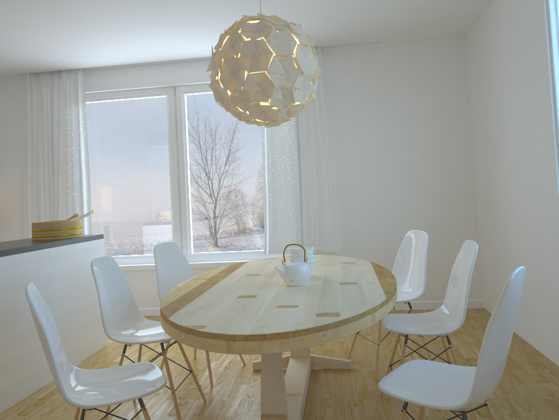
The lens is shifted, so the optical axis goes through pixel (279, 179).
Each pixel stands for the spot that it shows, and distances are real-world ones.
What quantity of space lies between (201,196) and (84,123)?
1524mm

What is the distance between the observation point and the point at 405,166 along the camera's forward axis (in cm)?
489

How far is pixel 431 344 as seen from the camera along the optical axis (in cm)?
370

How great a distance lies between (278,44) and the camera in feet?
8.20

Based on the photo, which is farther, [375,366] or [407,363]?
[375,366]

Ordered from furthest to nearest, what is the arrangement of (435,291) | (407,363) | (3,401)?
(435,291), (3,401), (407,363)

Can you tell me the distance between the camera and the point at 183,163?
525 centimetres

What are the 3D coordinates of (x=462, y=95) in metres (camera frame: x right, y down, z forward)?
(1.83, -0.84, 4.84)

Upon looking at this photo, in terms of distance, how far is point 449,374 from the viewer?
1.88 meters

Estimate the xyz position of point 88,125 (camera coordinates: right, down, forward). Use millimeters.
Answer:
(-2153, -606, 5437)

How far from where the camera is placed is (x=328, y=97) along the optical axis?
5.01 metres

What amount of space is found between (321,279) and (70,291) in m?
2.10

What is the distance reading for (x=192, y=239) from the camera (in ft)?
17.2

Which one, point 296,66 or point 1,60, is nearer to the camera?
point 296,66

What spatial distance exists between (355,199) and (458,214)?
3.38ft

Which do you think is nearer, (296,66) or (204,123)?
(296,66)

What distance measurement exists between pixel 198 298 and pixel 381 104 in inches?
130

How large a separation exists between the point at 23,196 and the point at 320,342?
4.80 m

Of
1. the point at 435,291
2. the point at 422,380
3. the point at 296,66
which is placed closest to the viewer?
the point at 422,380

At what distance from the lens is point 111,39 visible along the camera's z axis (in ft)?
14.4

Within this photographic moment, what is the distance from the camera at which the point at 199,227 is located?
5235 millimetres

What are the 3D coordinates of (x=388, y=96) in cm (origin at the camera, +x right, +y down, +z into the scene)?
(111, -85, 493)

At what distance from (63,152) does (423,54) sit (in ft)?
13.0
